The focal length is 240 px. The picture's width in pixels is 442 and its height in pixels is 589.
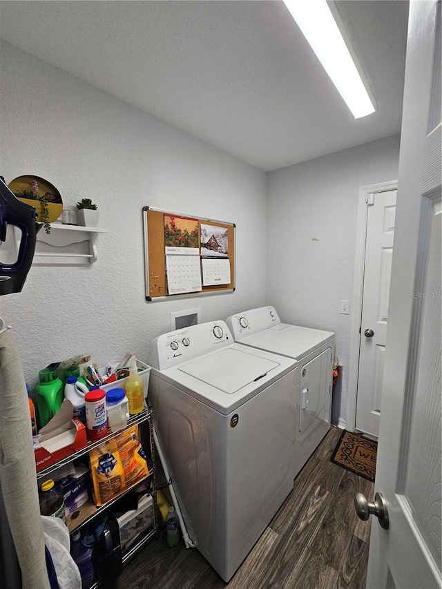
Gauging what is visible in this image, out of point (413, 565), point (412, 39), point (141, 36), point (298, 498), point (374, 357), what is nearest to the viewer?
point (413, 565)

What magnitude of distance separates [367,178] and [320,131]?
563 millimetres

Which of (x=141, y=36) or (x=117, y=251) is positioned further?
(x=117, y=251)

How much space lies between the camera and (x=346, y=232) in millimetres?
2100

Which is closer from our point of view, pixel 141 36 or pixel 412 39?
pixel 412 39

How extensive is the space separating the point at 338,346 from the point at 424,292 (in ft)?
6.38

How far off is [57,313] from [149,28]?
1325 mm

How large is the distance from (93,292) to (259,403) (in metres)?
1.08

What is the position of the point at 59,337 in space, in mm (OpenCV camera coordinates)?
(-837, 221, 1255)

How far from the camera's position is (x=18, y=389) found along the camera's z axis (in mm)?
584

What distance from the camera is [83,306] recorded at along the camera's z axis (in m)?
1.34

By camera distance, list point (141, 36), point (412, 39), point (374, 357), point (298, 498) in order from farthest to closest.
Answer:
point (374, 357) > point (298, 498) > point (141, 36) > point (412, 39)

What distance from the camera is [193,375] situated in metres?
1.36

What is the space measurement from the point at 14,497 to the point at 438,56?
1.26 m

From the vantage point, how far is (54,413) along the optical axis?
3.59 ft

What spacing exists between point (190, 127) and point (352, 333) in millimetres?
2067

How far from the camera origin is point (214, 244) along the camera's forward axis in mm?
2012

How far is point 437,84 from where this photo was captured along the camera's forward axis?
1.41ft

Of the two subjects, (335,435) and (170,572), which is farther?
(335,435)

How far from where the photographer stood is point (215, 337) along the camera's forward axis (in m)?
1.80

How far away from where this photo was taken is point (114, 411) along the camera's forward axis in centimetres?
116

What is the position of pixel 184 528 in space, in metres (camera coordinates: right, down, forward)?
(-0.20, 1.29, 1.33)

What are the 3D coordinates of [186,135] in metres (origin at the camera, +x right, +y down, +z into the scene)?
(-0.25, -1.15, 1.75)
